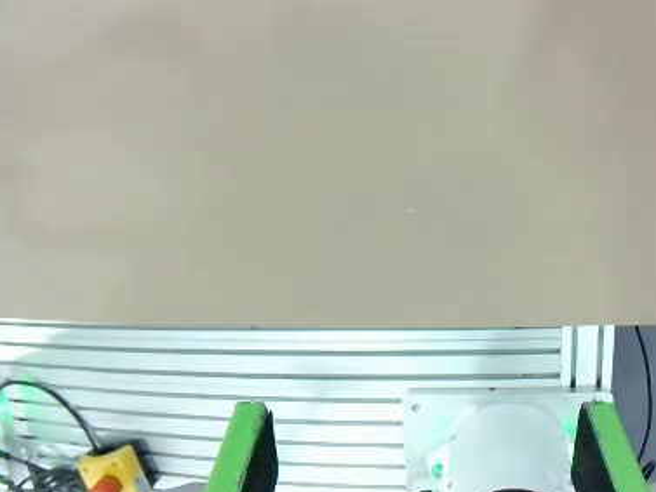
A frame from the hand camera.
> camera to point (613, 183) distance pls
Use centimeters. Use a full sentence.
The camera sees point (613, 183) at a depth of 48.3 cm.
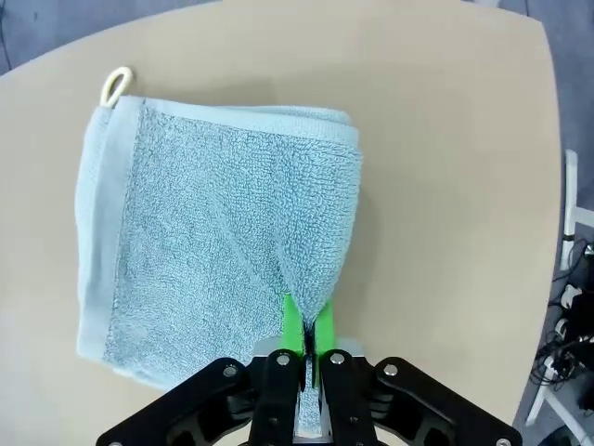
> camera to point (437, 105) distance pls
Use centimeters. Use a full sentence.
The camera sees point (437, 105) at a depth of 18.3 cm.
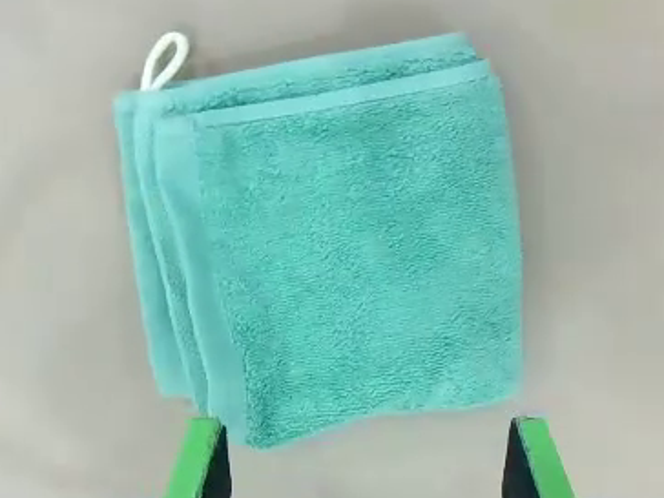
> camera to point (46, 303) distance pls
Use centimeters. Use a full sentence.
The camera sees point (46, 303) at a depth of 35.3 cm.
